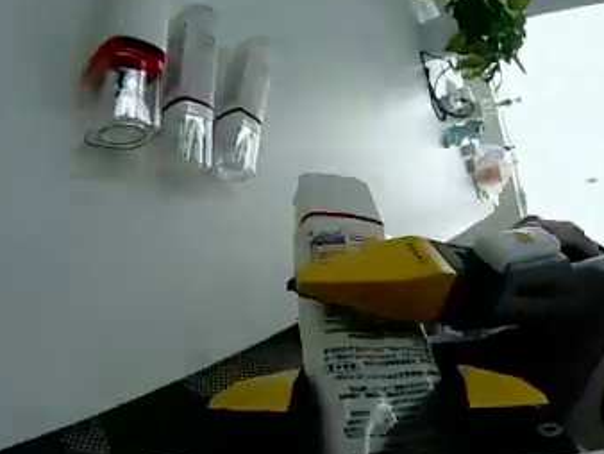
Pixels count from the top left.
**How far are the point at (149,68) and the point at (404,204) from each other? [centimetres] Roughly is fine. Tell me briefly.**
Estimated: 47 cm.

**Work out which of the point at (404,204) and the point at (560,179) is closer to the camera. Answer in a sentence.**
The point at (404,204) is in front.

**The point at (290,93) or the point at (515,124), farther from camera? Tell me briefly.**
The point at (515,124).

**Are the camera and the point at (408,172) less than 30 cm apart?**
nope

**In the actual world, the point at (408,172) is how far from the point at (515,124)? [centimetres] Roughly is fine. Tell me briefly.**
Somewhere around 199 cm.

